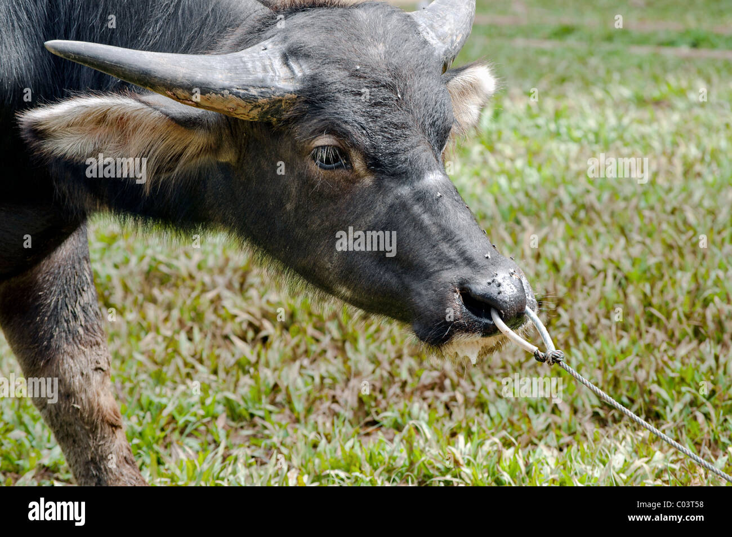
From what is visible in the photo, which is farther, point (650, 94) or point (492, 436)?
point (650, 94)

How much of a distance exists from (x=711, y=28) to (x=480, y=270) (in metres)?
13.0

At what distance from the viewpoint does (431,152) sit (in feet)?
8.15

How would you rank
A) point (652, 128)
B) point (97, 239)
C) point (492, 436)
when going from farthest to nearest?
point (652, 128)
point (97, 239)
point (492, 436)

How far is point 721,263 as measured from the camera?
492 centimetres

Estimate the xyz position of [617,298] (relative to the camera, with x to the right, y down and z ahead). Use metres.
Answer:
(1.61, 0.19, 4.73)

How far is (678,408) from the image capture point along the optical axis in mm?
3756

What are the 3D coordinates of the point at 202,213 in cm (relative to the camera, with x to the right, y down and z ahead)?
(-63, -21, 286)

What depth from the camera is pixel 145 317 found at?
486cm

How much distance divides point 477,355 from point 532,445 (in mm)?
1446

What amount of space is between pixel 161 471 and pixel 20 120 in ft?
5.91

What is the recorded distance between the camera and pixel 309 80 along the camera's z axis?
2451mm

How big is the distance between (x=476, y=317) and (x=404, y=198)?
0.46 m

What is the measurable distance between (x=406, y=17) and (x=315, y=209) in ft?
2.61

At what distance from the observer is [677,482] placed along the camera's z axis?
126 inches

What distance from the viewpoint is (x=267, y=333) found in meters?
4.69

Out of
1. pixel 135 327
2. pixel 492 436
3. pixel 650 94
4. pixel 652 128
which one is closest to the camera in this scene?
pixel 492 436

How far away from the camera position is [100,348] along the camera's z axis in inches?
138

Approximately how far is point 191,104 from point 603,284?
3.36 meters

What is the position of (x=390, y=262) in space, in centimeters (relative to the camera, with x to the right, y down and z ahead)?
(8, -2, 253)

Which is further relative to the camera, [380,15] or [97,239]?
[97,239]
